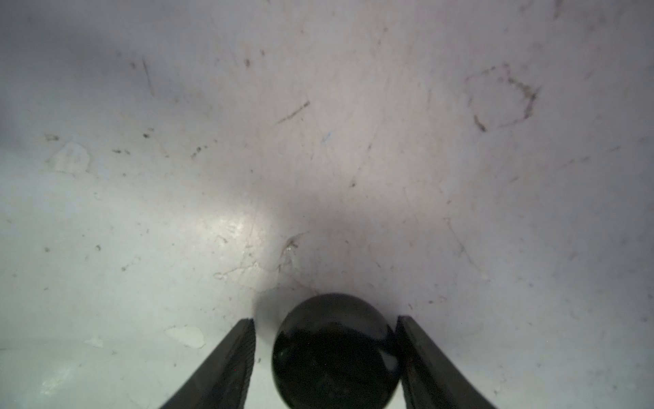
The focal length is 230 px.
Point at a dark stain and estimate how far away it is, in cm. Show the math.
Position in the image: (289, 117)
Endpoints: (278, 124), (309, 102)
Size in the image = √((309 - 278)² + (124 - 102)²) = 38 px
True size ≈ 1.4 cm
Distance = focal length × true size / size in the image = 230 × 1.4 / 38 = 8.5 cm
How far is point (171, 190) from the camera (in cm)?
9.1
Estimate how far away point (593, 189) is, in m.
0.085
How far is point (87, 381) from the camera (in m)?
0.112
